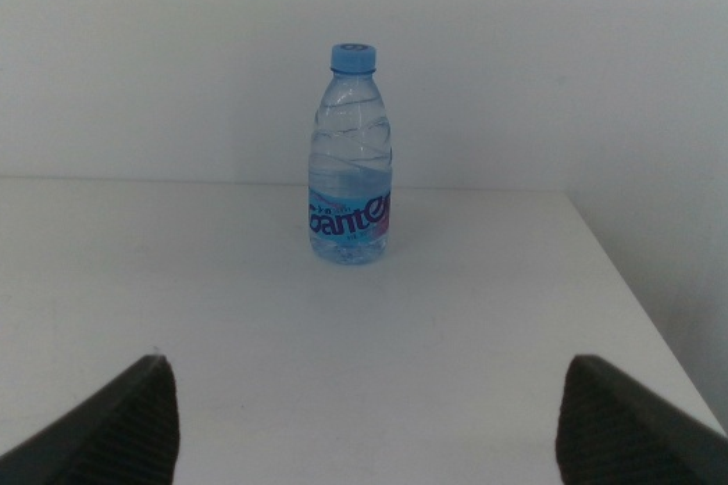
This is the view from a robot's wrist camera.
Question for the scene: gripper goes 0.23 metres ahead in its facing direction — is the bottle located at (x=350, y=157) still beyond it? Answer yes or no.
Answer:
Yes
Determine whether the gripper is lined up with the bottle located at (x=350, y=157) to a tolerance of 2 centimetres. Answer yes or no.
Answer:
No
